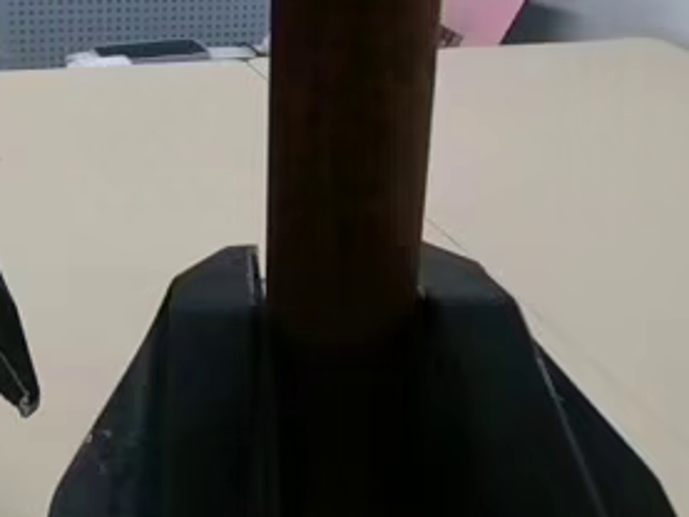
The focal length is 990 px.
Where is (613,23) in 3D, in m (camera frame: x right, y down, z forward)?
(0.241, -0.214, 0.912)

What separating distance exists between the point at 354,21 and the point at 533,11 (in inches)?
37.78

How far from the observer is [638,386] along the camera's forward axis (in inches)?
16.14

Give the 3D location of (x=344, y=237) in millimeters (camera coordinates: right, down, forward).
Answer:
(0, -2, 74)

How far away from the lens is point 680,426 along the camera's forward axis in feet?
1.275

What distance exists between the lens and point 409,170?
0.241ft

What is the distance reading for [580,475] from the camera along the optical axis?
6.7 cm

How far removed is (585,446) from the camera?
7.0cm

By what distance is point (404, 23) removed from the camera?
69 millimetres

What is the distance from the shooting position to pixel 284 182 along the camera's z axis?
74 mm

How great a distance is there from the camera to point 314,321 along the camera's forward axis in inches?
3.02

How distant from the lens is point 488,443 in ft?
0.223

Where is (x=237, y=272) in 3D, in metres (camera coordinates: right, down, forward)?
(-0.009, 0.001, 0.085)
